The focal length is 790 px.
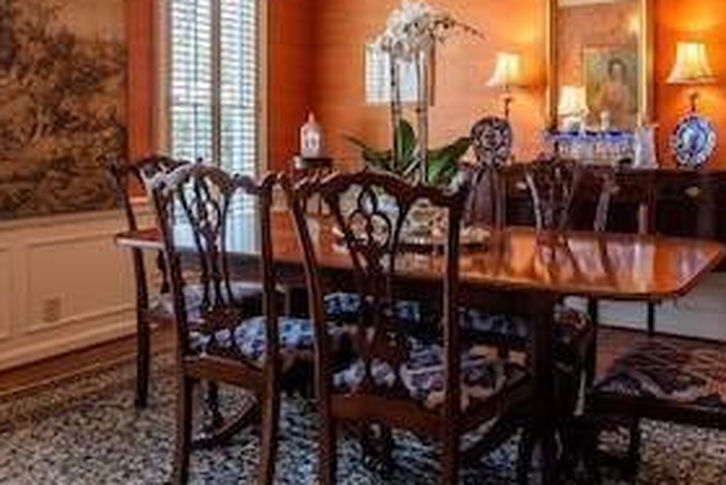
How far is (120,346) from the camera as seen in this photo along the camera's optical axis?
438 cm

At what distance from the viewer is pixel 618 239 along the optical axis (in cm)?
285

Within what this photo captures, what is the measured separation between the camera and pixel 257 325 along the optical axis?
2.70 m

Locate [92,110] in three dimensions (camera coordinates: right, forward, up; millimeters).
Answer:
(-1421, 4156, 710)

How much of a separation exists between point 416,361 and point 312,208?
236cm

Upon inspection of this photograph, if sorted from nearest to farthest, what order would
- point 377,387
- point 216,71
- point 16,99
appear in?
1. point 377,387
2. point 16,99
3. point 216,71

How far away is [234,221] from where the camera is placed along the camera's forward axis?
3.23 metres

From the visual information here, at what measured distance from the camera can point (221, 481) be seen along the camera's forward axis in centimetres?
272

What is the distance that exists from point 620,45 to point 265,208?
2.99 meters

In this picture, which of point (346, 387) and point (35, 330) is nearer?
point (346, 387)

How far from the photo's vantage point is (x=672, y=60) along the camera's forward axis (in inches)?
171

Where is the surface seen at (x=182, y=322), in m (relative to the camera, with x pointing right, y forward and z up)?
(-0.56, 2.57, -0.24)

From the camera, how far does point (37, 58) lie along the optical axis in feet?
12.7

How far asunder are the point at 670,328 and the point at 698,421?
8.28 feet

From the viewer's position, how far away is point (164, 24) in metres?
4.53

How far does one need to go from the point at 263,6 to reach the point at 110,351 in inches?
96.4

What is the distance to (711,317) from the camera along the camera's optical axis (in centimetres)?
437

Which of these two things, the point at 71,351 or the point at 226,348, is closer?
the point at 226,348

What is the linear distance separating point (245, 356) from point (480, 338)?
2.96ft

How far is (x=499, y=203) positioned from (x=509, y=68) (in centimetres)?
173

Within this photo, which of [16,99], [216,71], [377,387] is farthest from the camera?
[216,71]

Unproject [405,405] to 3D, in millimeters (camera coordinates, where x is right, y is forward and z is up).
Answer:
(115, 2134, -414)

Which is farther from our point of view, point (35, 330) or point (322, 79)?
point (322, 79)
